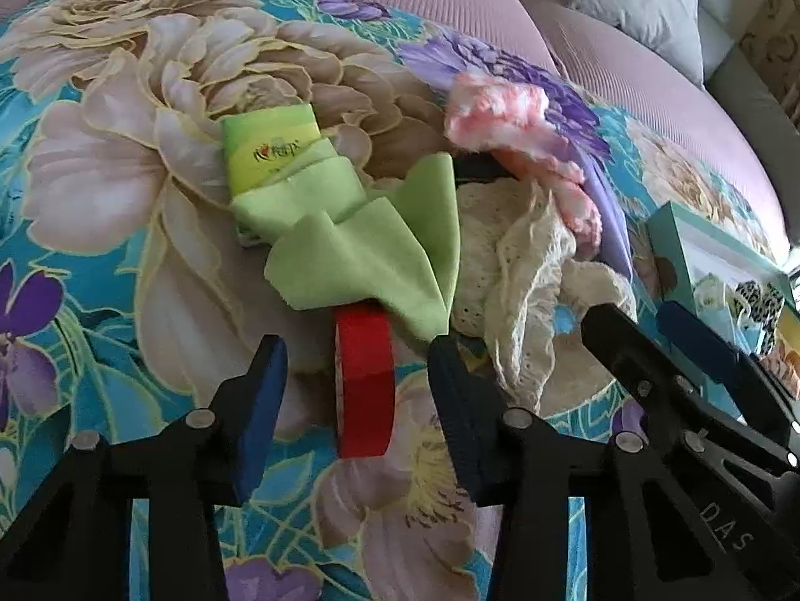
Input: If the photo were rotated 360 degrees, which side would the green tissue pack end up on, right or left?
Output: Left
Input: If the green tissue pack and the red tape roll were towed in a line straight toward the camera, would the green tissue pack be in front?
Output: No
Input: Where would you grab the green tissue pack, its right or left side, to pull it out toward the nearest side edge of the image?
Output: Left
